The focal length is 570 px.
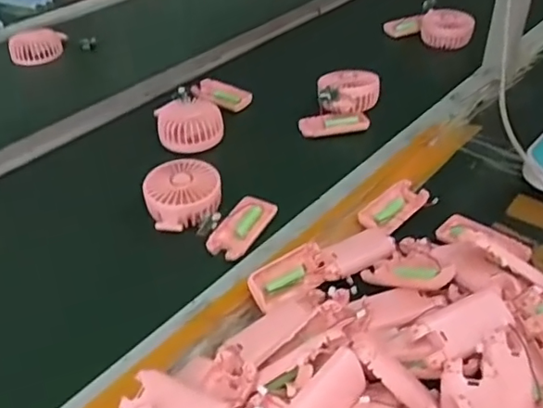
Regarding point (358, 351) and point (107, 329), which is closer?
point (358, 351)

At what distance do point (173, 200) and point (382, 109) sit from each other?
1.854ft

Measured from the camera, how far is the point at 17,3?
1.141m

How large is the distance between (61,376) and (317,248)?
1.581 ft

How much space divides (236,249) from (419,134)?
31.9 cm

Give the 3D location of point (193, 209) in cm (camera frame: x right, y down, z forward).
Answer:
(-8.8, 0.6, 64.2)

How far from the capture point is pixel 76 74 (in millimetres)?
1174

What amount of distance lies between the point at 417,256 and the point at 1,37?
0.859 meters

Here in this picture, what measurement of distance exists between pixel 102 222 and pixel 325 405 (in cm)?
55.0

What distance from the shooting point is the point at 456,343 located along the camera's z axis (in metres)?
0.464

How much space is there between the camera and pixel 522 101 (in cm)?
86.6

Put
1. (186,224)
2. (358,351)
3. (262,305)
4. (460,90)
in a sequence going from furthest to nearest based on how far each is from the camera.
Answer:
(460,90)
(186,224)
(262,305)
(358,351)

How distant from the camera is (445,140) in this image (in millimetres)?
771

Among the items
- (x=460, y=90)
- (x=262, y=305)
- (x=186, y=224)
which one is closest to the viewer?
(x=262, y=305)

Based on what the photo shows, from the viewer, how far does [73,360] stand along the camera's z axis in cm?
85.8

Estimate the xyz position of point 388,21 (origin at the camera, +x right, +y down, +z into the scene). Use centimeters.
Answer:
(21.1, -32.8, 102.6)

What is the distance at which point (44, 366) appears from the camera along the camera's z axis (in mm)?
838

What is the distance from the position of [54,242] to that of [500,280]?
624 millimetres

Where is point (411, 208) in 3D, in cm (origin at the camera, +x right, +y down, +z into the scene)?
(16.7, 0.5, 67.6)

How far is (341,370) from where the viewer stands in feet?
1.437

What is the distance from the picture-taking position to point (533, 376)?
0.466 meters

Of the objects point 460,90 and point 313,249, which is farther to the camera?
point 460,90

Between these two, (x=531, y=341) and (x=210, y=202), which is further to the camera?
(x=210, y=202)
